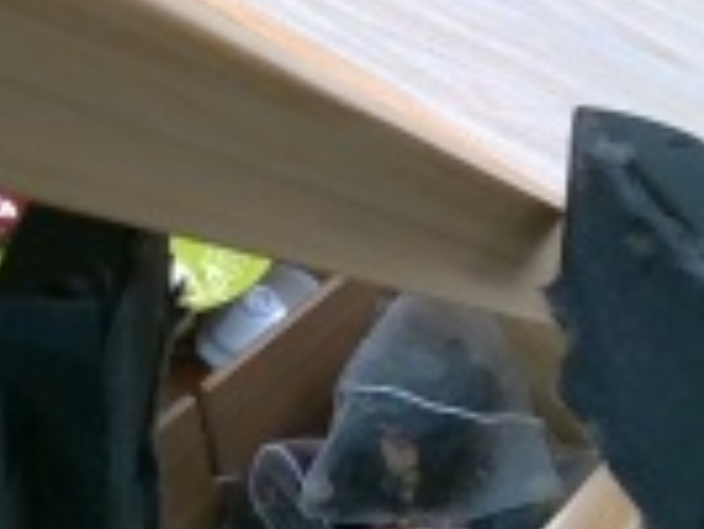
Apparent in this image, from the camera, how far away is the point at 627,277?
9.0 centimetres

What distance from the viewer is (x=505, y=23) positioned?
0.438m

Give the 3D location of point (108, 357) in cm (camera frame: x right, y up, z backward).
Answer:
(-1.6, -0.6, -7.5)

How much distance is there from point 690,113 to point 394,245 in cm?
33.8

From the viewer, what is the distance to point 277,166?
0.073 meters

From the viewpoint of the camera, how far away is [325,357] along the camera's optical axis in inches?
10.27

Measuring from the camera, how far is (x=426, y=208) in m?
0.090

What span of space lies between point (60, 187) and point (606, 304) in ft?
0.163

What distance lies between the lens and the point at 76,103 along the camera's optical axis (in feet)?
0.188

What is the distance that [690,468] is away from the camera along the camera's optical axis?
0.082 metres

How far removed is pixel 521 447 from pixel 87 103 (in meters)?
0.197

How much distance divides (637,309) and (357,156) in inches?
1.01

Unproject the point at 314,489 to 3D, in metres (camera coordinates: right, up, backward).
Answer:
(-0.008, -0.045, -0.240)

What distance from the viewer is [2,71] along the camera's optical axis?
0.053m

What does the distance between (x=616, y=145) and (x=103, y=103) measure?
0.050 meters

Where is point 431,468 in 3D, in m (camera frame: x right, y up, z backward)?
(0.016, -0.041, -0.244)

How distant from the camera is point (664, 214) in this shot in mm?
86

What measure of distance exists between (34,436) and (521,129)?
0.338m
